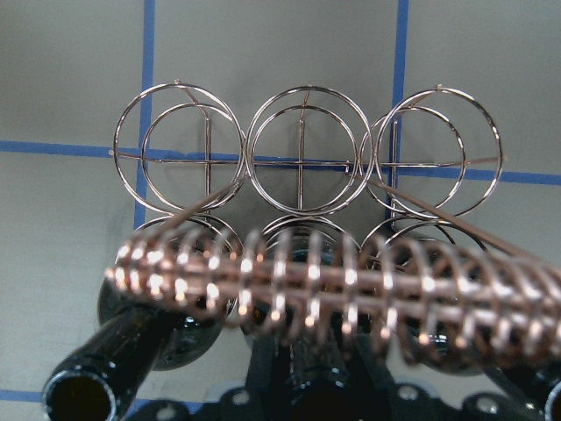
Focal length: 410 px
Less than 0.3 m from the camera: is that where the spot at column 215, row 270 is? True or false?
Answer:
True
What distance separates the spot at column 545, row 366 from the camera? Report lengths in meters.
Answer:
0.141
Along the viewing direction, how far away is the spot at column 283, row 108? Report lengths in meters.
Answer:
0.382
The spot at column 321, row 308 vs the spot at column 106, row 74: is the first one nearer the camera? True or false?
Answer:
True
